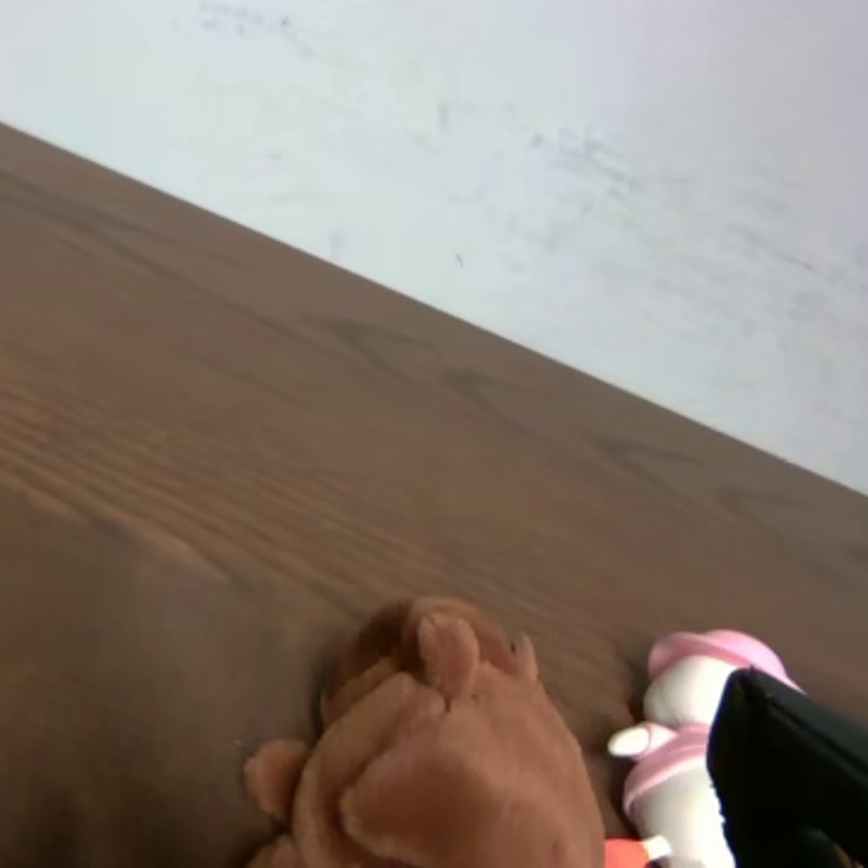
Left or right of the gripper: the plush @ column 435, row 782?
right
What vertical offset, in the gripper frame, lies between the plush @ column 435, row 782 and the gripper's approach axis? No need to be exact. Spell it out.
eight centimetres down
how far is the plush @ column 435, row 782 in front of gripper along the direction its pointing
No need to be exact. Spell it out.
six centimetres
